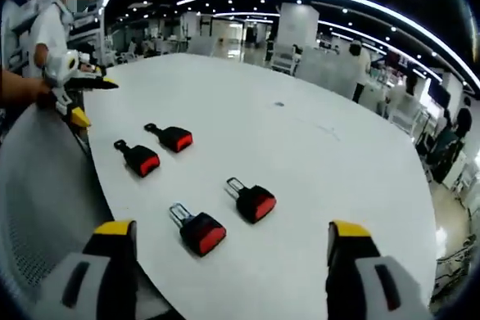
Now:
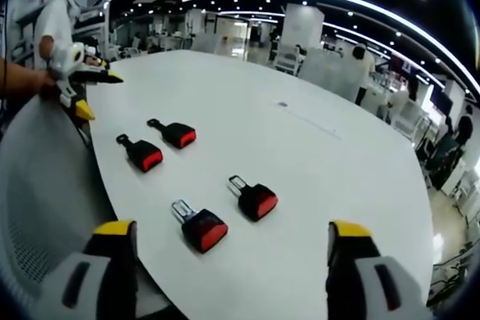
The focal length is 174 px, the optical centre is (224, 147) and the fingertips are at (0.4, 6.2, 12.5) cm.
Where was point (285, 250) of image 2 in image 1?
[282, 252]
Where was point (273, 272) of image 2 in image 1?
[270, 273]
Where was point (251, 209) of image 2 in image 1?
[249, 211]
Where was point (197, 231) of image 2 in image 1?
[195, 235]
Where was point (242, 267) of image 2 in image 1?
[240, 268]
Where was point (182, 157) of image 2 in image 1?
[179, 161]
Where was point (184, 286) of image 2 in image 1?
[183, 288]
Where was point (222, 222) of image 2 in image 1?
[220, 225]
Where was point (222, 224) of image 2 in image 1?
[220, 227]
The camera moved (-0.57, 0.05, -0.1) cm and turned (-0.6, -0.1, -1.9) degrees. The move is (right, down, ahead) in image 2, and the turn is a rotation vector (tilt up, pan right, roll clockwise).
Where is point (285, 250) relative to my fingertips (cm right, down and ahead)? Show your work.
Match in image 1: (282, 252)
Lens distortion: too large to triangulate
Depth ≈ 20.6 cm
Right of the camera ≈ 8.7 cm
Down from the camera ≈ 14.8 cm
From the fingertips = (right, down, depth) − fingertips = (8.7, 14.8, 20.6) − (0.4, 6.2, 12.5) = (8.3, 8.6, 8.1) cm
If I closed now, would that point be between the fingertips? no
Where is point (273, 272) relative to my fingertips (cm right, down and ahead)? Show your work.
Match in image 1: (270, 273)
Lens distortion: too large to triangulate
Depth ≈ 18.0 cm
Right of the camera ≈ 6.4 cm
Down from the camera ≈ 16.6 cm
From the fingertips = (right, down, depth) − fingertips = (6.4, 16.6, 18.0) − (0.4, 6.2, 12.5) = (6.0, 10.4, 5.5) cm
If I closed now, would that point be between the fingertips? no
